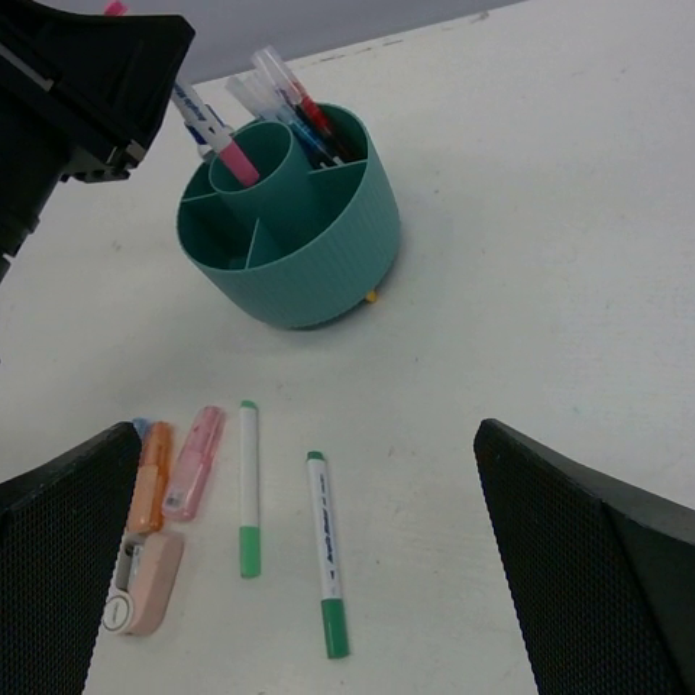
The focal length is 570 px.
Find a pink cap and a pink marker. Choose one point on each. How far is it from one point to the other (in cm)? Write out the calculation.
Pink cap: at (232, 155), depth: about 36.4 cm
Pink marker: at (196, 456), depth: about 40.8 cm
Gap in the image plane: about 20.3 cm
Depth gap = 40.8 - 36.4 = 4.4 cm
Straight-line distance = sqrt(gap in the image plane^2 + depth gap^2) = sqrt(20.3^2 + 4.4^2) = 20.8 cm
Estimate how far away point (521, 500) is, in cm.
11.9
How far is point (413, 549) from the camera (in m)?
0.328
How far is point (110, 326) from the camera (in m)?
0.533
